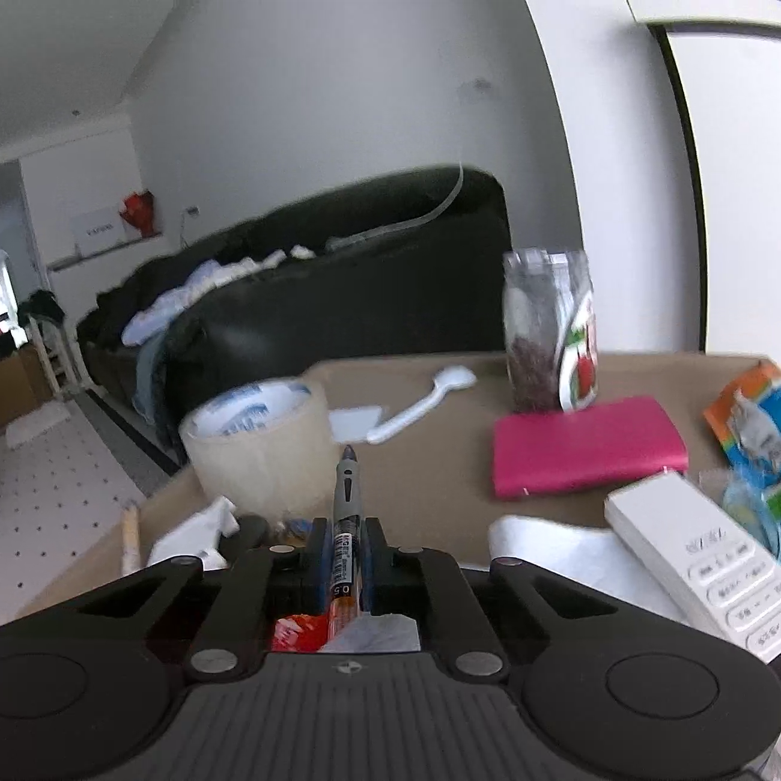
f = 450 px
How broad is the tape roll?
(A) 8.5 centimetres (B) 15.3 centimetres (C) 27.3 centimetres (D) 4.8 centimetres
A
